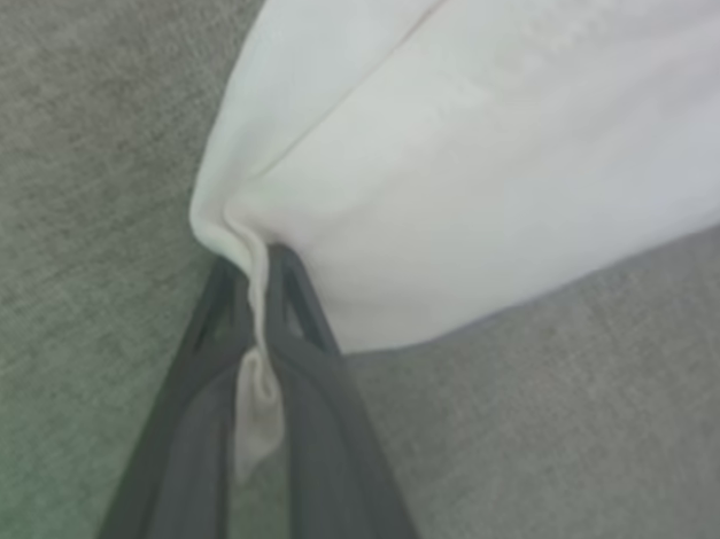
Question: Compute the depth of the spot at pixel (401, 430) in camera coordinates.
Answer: around 4.3 inches

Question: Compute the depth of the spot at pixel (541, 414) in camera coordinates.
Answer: around 4.8 inches

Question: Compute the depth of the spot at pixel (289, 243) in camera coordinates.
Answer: around 3.6 inches

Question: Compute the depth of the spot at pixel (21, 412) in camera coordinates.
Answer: around 3.3 inches

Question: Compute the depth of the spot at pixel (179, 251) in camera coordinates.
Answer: around 3.4 inches

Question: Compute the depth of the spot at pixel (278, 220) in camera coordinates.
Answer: around 3.6 inches

